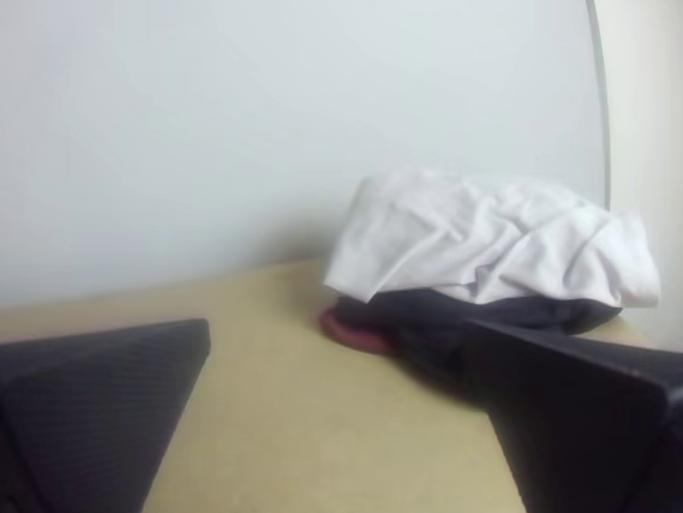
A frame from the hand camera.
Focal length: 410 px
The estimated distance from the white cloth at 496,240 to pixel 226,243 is fifty centimetres.
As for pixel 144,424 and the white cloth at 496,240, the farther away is the white cloth at 496,240.
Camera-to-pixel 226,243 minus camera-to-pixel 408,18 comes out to thirteen centimetres.
